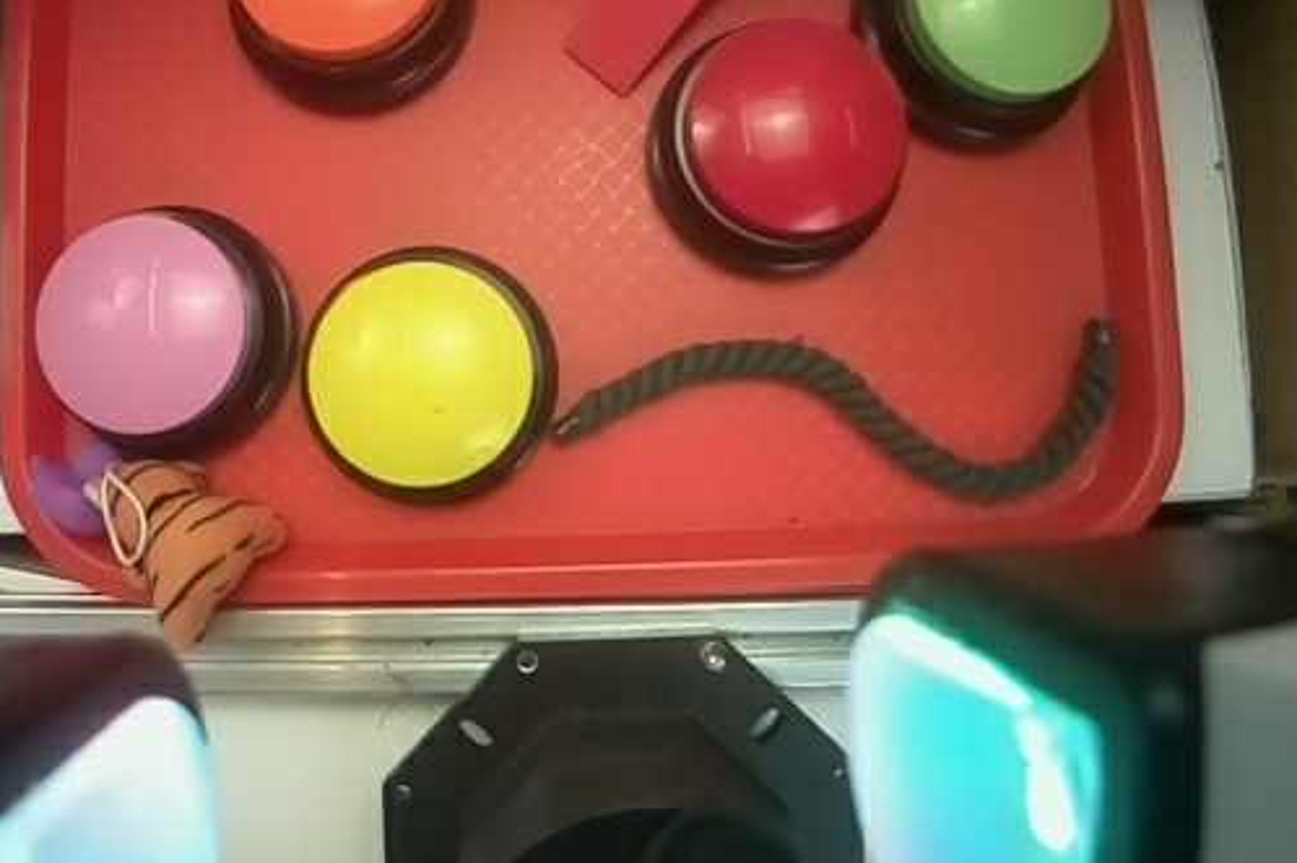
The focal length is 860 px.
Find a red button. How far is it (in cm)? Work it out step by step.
Pixel: (794, 128)
Edges: (678, 117), (907, 149)
Size in the image = √((907 - 678)² + (149 - 117)²) = 231 px
True size ≈ 7.6 cm
Distance = focal length × true size / size in the image = 860 × 7.6 / 231 = 28.3 cm
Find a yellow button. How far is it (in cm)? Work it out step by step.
Pixel: (430, 373)
Edges: (302, 374), (557, 374)
Size in the image = 557 - 302 = 255 px
True size ≈ 8.2 cm
Distance = focal length × true size / size in the image = 860 × 8.2 / 255 = 27.7 cm
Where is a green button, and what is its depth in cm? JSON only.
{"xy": [1009, 3], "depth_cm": 27.4}
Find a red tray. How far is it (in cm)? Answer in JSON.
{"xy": [528, 167], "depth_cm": 30.3}
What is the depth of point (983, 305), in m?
0.306
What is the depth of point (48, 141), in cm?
29.7
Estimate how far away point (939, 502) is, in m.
0.302
